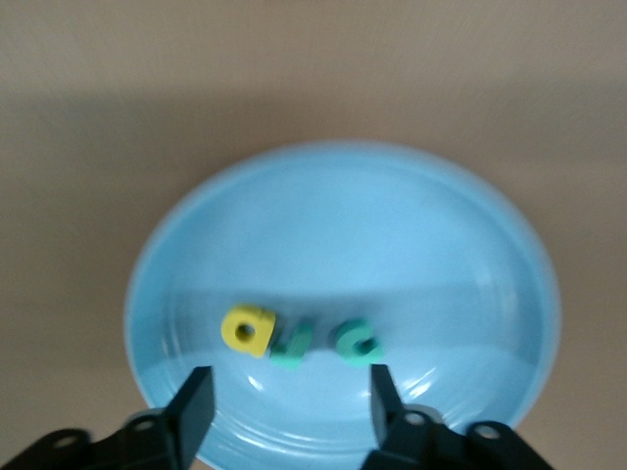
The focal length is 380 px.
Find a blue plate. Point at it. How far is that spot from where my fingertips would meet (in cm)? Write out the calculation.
Where the fingertips would meet: pixel (292, 382), depth ≈ 16.4 cm
Blue plate: pixel (343, 236), depth ≈ 17.7 cm
Forward = object depth − fingertip depth = 17.7 − 16.4 = 1.3 cm
Right of the fingertips ≈ 2.3 cm
Down from the fingertips ≈ -6.4 cm
Straight-line distance = √(forward² + right² + down²) = √(1.3² + 2.3² + (-6.4)²) = 6.9 cm
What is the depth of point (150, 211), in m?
0.178
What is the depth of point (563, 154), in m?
0.166
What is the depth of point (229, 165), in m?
0.169
